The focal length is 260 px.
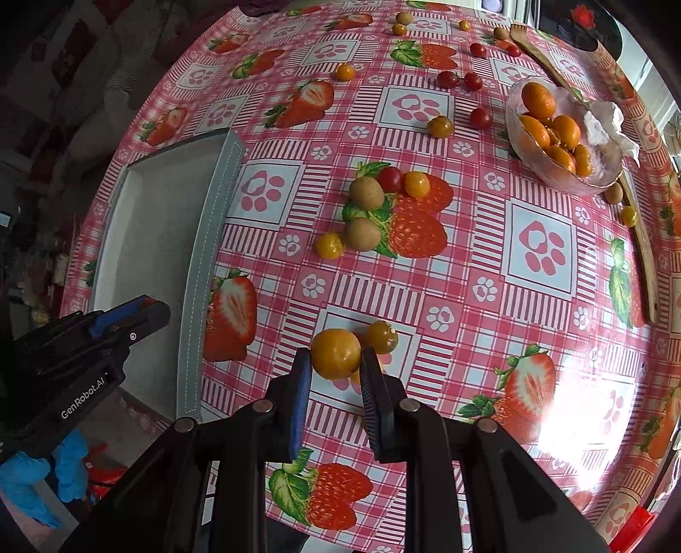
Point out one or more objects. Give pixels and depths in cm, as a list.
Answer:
- tablecloth [536,246]: 16.2 cm
- yellow tomato [336,354]: 11.2 cm
- tray [204,272]: 21.7 cm
- bowl [521,141]: 14.2 cm

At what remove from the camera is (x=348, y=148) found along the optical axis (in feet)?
0.705

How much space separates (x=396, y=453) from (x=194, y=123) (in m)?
0.432

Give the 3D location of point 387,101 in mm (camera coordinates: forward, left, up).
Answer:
(214, -55, 195)

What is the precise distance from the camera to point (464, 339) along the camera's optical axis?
168 millimetres

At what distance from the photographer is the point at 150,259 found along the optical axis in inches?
9.99

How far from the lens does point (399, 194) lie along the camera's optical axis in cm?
19.6

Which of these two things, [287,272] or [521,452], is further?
[287,272]

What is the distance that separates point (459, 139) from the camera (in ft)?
0.623

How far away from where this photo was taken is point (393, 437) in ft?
0.216

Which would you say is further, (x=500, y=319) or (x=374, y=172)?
(x=374, y=172)

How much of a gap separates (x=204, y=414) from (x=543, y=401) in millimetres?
300

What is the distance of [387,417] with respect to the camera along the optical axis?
0.070 m

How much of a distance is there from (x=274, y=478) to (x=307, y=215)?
234mm

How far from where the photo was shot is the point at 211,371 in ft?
0.707

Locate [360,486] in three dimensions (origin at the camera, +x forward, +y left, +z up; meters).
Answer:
(0.167, -0.021, -0.157)

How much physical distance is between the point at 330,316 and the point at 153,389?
220 mm

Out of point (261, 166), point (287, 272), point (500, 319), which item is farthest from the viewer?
point (261, 166)
